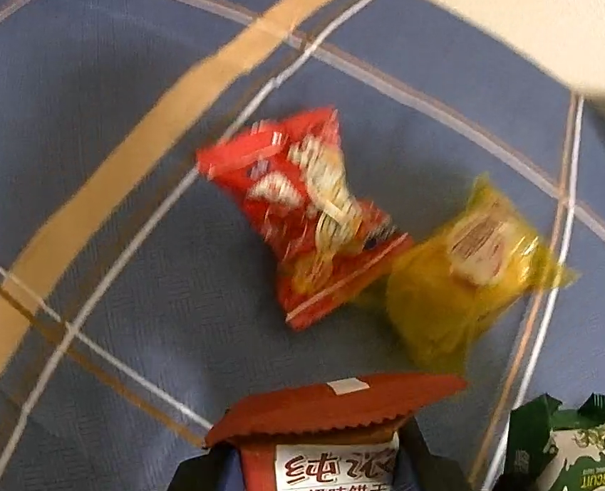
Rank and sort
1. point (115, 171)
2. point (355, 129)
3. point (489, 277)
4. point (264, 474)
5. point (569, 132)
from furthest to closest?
point (569, 132) > point (355, 129) > point (115, 171) > point (489, 277) > point (264, 474)

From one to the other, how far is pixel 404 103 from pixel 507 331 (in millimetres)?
149

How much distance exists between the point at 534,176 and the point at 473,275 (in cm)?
13.8

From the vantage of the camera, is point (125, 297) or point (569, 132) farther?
point (569, 132)

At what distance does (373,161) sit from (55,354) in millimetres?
182

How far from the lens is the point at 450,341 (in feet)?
0.536

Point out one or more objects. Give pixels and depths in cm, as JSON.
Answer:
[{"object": "yellow snack bag", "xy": [467, 271], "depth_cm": 16.4}, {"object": "red-brown milk biscuit pack", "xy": [324, 484], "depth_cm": 9.7}, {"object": "red snack bag", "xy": [310, 221], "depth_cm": 17.2}]

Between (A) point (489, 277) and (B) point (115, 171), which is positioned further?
(B) point (115, 171)

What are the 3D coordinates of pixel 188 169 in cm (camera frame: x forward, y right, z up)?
(20.9, -5.5, 3.8)

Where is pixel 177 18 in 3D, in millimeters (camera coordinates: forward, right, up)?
(261, -84, 157)

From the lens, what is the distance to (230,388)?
168mm

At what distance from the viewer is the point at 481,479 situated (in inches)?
6.65

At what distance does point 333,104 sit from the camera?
24.6 centimetres

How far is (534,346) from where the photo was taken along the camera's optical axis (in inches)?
7.99

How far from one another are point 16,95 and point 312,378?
23.3 cm

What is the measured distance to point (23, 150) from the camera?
19.7 centimetres

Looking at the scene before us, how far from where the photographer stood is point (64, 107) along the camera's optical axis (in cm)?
21.4

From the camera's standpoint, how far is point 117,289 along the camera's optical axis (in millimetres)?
176
